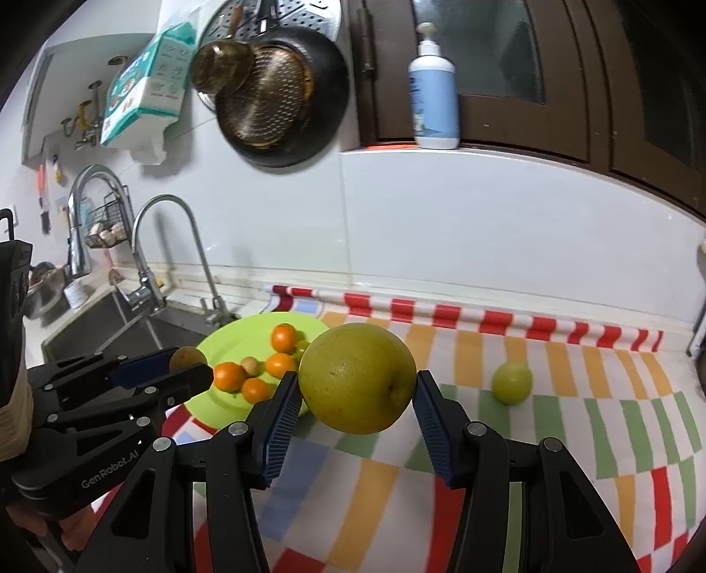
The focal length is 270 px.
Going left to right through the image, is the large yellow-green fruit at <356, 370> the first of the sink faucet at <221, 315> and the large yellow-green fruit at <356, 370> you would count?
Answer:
no
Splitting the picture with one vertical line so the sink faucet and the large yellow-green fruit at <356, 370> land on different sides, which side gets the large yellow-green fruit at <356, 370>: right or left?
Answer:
right
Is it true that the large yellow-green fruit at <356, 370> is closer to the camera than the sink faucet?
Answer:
yes
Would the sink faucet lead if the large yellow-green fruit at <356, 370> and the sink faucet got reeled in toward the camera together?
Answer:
no
